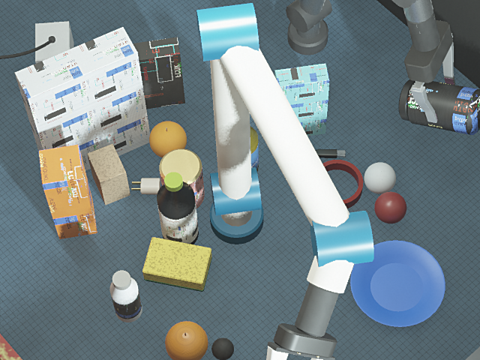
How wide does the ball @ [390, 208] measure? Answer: Approx. 0.05m
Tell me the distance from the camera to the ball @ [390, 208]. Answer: Approx. 2.32m
